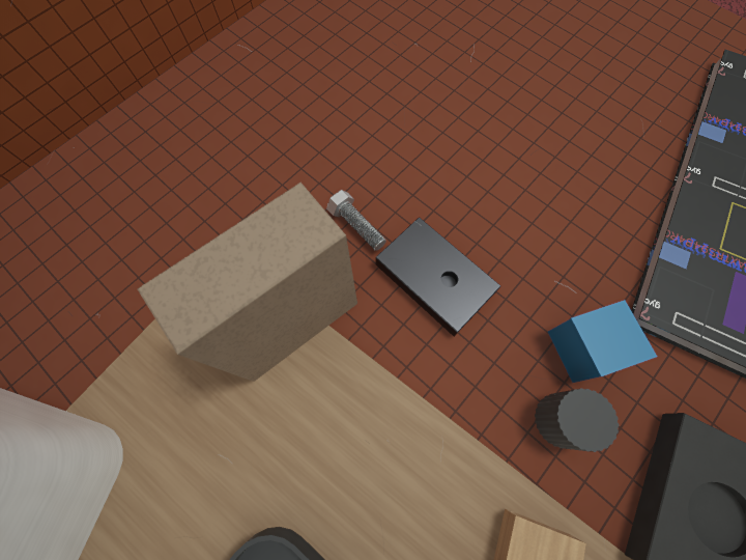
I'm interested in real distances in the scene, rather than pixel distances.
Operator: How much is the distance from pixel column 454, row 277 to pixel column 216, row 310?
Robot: 0.145m.
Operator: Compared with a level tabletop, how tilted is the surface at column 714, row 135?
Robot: 0 degrees.
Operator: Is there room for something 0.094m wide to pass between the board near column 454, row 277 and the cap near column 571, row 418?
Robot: No.
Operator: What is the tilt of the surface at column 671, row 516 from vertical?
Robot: 90 degrees.
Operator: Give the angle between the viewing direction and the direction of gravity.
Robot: 20 degrees.
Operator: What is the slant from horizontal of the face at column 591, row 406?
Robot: 0 degrees.
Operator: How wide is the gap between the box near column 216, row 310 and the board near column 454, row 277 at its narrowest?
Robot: 0.025m.
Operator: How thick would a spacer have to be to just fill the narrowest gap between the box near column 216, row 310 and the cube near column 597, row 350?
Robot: 0.114m.
